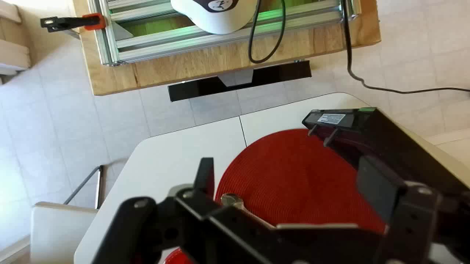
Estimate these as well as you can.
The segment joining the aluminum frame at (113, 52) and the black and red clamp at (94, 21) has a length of 6.2 centimetres.
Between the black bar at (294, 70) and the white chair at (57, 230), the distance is 104.3 centimetres.
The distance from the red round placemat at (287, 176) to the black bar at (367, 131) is 30.6 centimetres.
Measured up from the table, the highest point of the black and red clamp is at 8.1 centimetres.
